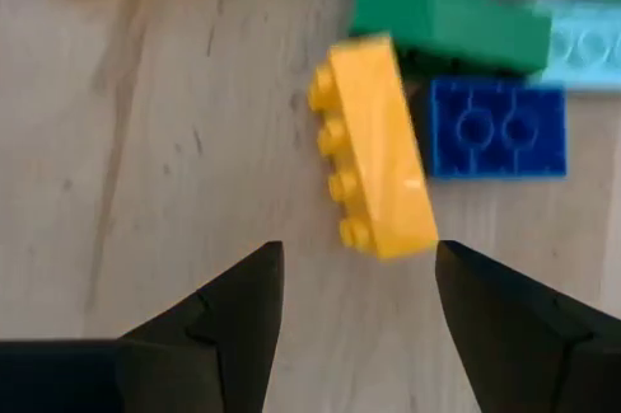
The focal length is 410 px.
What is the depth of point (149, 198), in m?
0.139
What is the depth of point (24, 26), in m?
0.136
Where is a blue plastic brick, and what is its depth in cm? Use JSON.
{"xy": [498, 132], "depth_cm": 13.6}
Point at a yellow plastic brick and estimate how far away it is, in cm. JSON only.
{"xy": [367, 141], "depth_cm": 11.8}
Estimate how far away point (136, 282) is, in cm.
13.6
